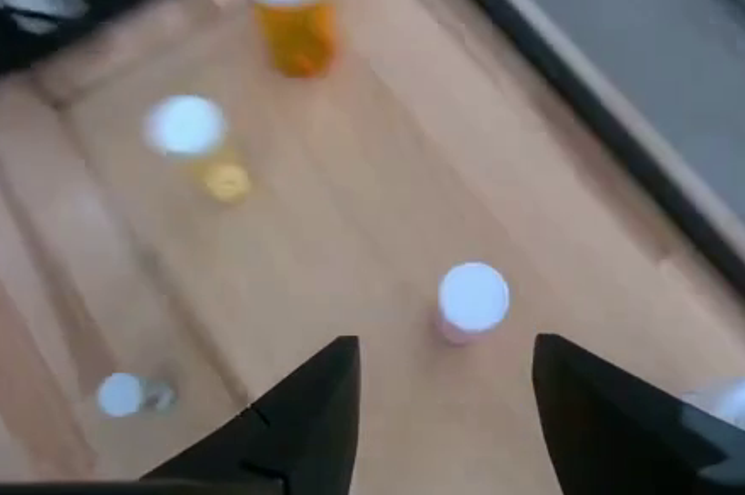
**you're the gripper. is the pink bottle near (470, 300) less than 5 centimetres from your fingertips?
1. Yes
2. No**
2

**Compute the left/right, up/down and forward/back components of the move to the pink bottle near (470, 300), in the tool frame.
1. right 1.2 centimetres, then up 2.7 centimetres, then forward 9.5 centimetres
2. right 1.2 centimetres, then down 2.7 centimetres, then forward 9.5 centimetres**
2

